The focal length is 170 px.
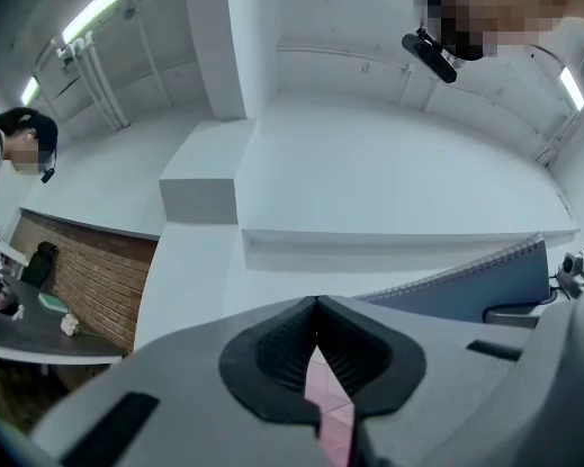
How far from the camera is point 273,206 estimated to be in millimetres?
829

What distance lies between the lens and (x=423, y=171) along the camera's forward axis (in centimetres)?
90.8

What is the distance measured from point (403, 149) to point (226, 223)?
1.293 m

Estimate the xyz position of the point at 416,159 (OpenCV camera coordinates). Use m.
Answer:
(0.904, -0.527, 0.962)

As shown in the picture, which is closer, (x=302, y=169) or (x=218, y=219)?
(x=218, y=219)

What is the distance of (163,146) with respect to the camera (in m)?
1.200

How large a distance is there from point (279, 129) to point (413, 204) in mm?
1049

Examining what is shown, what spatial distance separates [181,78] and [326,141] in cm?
193.5

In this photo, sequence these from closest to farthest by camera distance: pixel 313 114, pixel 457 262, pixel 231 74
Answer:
1. pixel 231 74
2. pixel 457 262
3. pixel 313 114

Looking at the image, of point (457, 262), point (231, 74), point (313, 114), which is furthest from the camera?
point (313, 114)

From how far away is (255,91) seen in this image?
953 millimetres

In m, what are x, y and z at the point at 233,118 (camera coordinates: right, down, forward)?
(-0.390, -0.713, 0.915)

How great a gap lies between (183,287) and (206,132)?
0.847m

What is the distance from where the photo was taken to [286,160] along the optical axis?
3.189 ft

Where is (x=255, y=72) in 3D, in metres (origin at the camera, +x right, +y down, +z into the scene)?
(-0.283, -1.089, 0.865)

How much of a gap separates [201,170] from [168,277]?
0.497 meters

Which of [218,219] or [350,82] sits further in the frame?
[350,82]

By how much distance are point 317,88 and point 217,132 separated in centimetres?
130.5

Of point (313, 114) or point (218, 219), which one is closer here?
point (218, 219)

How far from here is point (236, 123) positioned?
0.888 meters

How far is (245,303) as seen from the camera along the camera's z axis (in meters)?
0.799

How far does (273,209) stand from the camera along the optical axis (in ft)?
2.691

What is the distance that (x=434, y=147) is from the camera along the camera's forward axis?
1.030 metres
